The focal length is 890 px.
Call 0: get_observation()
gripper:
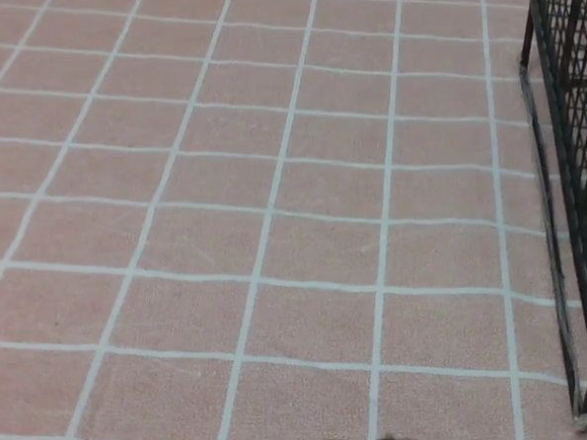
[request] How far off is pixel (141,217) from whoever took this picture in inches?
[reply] around 14.5 inches
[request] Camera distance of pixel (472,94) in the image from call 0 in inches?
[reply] around 17.2 inches
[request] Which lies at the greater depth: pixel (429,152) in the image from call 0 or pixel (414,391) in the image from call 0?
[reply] pixel (429,152) in the image from call 0
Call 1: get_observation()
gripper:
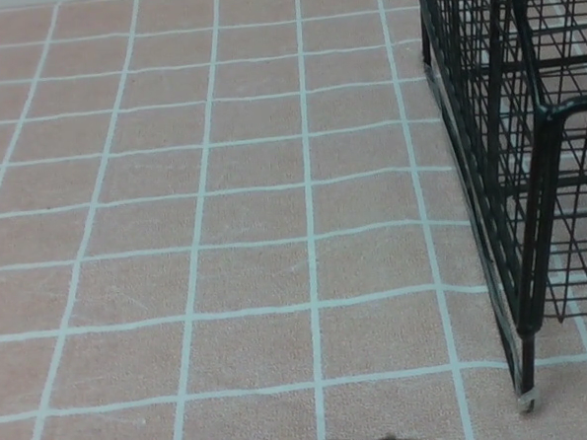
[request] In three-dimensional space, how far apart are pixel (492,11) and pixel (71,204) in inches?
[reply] around 8.8 inches
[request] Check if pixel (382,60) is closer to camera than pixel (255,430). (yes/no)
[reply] no
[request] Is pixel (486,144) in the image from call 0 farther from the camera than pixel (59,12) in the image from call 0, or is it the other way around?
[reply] pixel (59,12) in the image from call 0
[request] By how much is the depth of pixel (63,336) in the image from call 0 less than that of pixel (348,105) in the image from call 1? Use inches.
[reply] 4.9 inches
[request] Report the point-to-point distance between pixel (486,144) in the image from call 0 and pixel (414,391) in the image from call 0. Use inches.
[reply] around 6.0 inches
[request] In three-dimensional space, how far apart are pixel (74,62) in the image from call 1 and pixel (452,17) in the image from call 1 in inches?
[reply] around 9.4 inches
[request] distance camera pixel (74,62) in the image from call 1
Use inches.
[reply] around 20.1 inches
